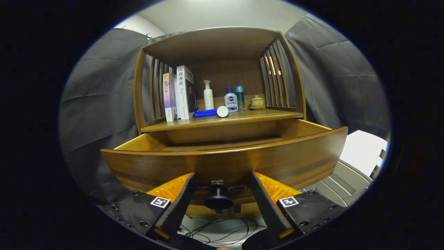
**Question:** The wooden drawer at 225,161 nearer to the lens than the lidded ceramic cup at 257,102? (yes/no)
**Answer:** yes

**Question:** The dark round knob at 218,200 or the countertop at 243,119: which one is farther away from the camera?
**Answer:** the countertop

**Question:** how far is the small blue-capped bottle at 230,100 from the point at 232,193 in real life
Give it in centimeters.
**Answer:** 46.1 cm

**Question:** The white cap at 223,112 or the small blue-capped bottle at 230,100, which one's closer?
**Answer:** the white cap

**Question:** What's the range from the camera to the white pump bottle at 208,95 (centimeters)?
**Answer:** 52.1 cm

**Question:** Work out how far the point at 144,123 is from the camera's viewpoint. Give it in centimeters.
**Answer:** 33.3 cm

